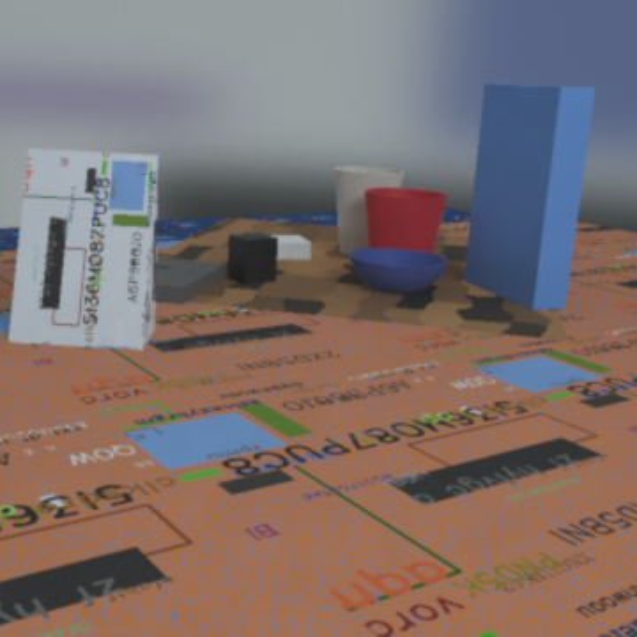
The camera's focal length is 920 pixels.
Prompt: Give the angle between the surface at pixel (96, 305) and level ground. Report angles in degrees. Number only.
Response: 67

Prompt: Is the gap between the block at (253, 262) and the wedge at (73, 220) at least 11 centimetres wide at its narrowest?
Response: yes

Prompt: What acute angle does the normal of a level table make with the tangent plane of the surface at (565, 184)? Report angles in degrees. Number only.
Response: 0

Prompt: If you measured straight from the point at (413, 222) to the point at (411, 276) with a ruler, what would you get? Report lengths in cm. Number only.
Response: 12

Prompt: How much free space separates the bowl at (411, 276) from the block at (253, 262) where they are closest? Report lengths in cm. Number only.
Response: 7

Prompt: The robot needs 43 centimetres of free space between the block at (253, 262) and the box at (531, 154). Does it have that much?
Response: no

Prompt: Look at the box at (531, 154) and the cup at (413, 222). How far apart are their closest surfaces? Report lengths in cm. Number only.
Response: 4

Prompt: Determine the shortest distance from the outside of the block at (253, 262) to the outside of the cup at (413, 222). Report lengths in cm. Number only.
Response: 13

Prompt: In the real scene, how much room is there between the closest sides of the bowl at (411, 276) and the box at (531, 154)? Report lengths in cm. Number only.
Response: 5

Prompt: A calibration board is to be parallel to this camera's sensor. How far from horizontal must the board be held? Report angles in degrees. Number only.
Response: 75

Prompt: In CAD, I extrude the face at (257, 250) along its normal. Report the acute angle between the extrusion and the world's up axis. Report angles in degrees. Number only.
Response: 90

